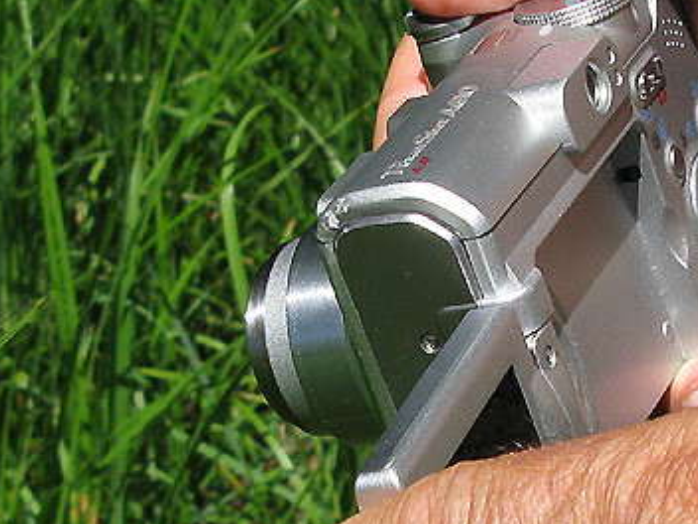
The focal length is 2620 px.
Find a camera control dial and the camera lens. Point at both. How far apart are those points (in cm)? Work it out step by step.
Camera control dial: pixel (578, 0), depth ≈ 50.8 cm
Camera lens: pixel (308, 346), depth ≈ 47.9 cm
Offset across the image ≈ 8.5 cm
Depth offset = 50.8 - 47.9 = 2.9 cm
Distance = sqrt(offset across the image^2 + depth offset^2) = sqrt(8.5^2 + 2.9^2) = 9.0 cm
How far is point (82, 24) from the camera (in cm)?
66.8
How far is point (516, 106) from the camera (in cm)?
47.2
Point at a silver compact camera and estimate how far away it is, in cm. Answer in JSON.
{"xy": [516, 241], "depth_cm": 45.2}
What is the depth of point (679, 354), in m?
0.515
